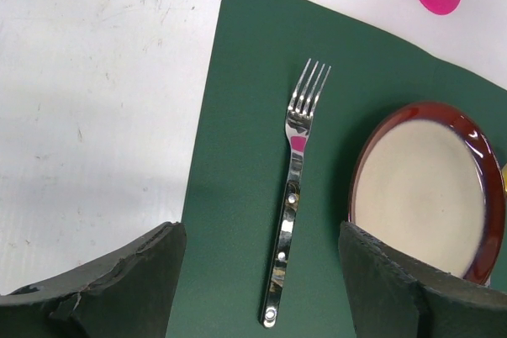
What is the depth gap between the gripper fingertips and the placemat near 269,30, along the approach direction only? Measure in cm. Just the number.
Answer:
18.8
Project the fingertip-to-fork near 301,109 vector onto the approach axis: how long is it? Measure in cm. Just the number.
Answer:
14.5
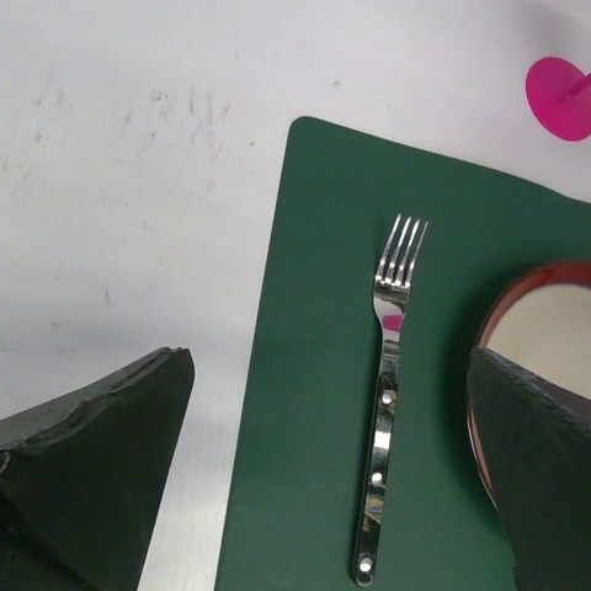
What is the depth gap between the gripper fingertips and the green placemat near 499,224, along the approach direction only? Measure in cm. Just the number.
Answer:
18.3
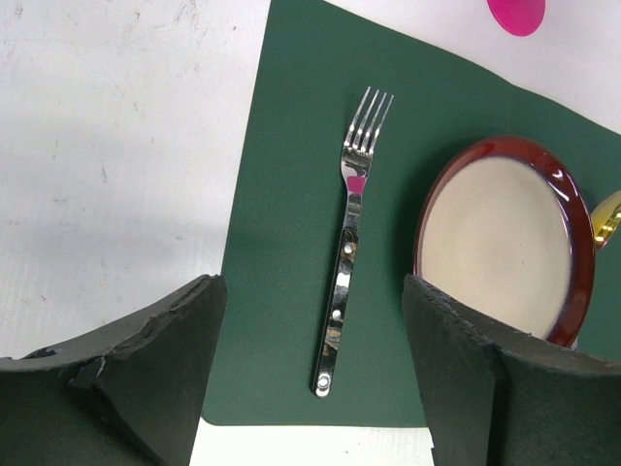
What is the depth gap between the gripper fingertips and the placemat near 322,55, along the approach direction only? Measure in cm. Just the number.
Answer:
18.7
